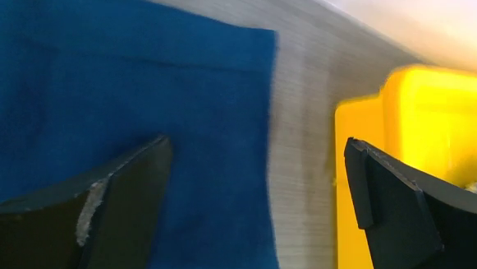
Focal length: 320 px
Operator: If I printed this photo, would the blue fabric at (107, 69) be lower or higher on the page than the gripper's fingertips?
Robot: Higher
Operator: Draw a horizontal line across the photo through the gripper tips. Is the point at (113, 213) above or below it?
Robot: Below
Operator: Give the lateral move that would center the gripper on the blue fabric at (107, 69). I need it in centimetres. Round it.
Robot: Left by 7 centimetres
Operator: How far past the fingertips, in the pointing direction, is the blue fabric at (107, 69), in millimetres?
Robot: 22 millimetres
